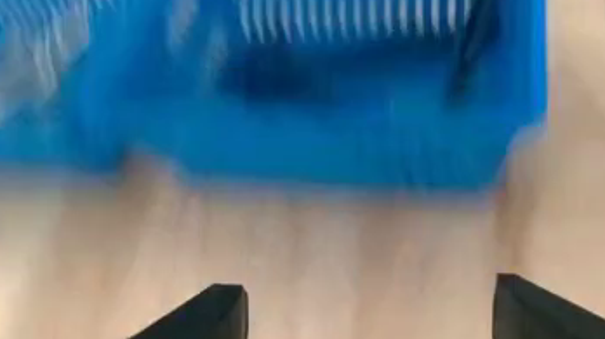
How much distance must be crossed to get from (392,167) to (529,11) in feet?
0.228

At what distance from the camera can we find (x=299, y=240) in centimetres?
22.1

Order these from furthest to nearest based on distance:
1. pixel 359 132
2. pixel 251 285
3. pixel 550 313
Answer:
pixel 251 285 → pixel 359 132 → pixel 550 313

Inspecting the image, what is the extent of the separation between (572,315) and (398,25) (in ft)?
0.645

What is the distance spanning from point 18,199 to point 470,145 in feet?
0.725

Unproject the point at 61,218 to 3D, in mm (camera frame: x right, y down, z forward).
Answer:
(-113, 23, 266)

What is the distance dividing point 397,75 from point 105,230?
0.490 feet

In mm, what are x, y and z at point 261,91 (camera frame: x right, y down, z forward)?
(-20, -38, 275)

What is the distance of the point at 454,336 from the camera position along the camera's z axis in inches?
7.12

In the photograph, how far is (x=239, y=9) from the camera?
272 millimetres

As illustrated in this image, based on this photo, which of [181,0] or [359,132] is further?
[181,0]

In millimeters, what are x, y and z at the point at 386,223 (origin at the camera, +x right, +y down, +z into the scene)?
(32, 21, 214)

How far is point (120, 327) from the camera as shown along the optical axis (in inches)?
8.66

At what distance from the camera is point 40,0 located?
293mm

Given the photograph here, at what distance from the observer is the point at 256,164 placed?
0.725 feet

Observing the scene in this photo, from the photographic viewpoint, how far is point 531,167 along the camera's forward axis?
0.211 metres

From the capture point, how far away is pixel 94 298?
0.762 ft

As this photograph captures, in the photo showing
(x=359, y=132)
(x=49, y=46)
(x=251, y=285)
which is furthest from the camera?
(x=49, y=46)

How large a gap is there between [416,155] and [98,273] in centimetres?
14.3

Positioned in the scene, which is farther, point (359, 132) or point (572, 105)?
point (572, 105)

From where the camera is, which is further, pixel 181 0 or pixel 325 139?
pixel 181 0

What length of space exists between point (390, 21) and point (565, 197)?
11.2cm

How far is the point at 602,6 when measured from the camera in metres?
0.251
